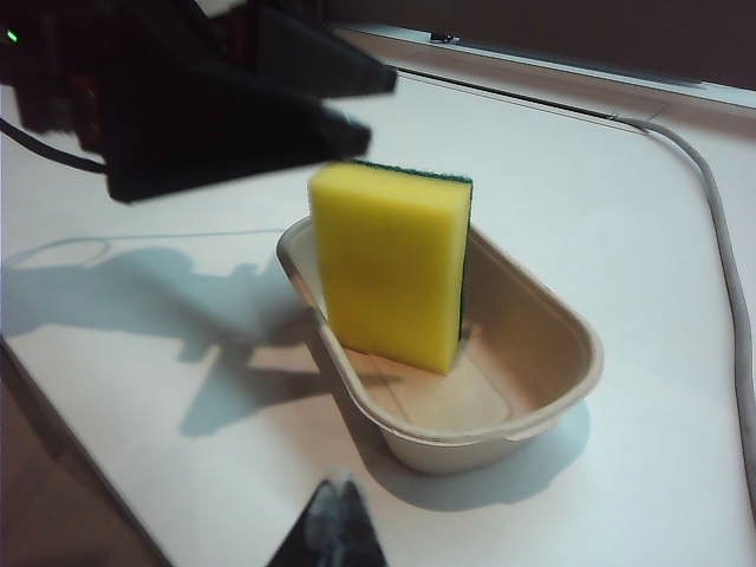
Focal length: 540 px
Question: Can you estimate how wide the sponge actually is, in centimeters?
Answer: I'd say 7.3 centimetres.

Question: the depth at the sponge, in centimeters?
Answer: 23.6 centimetres, roughly.

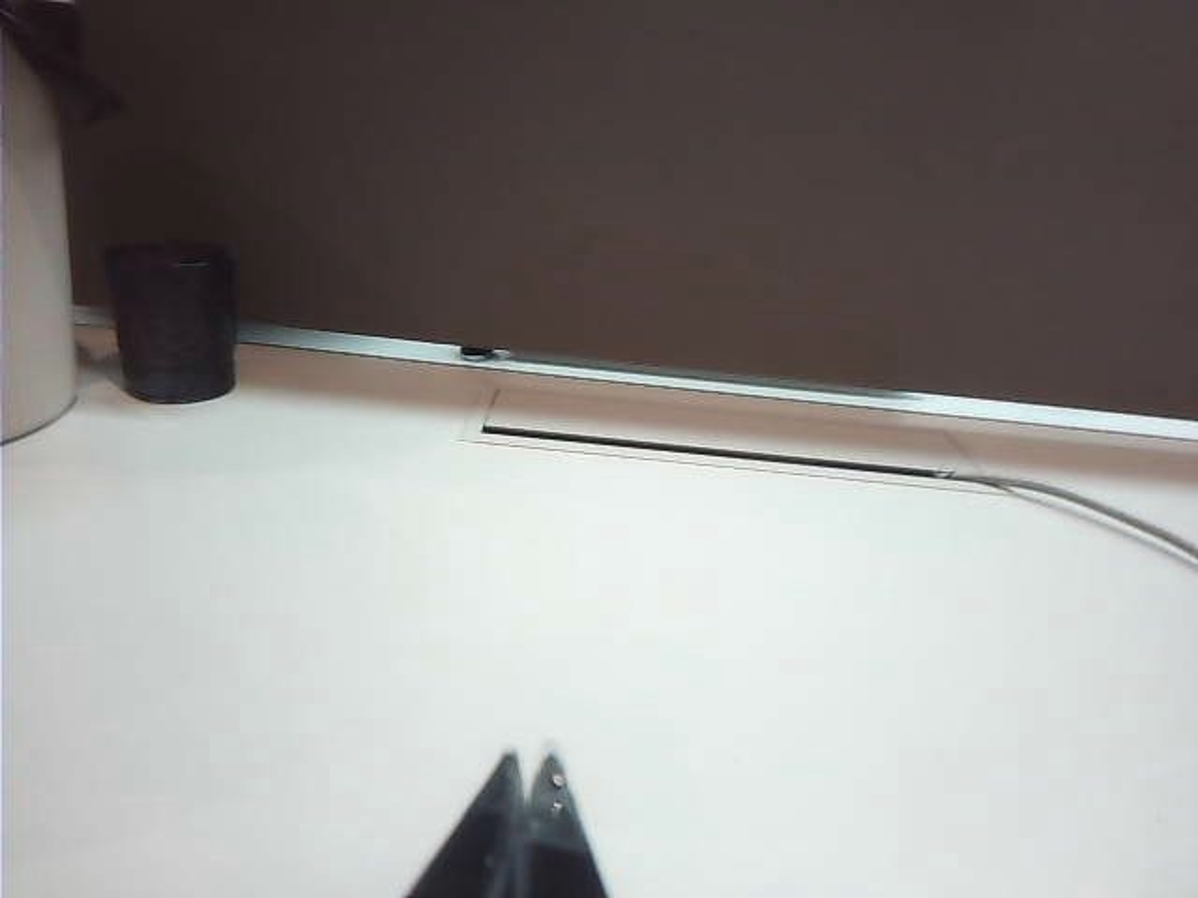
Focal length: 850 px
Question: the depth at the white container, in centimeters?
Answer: 50.6 centimetres, roughly.

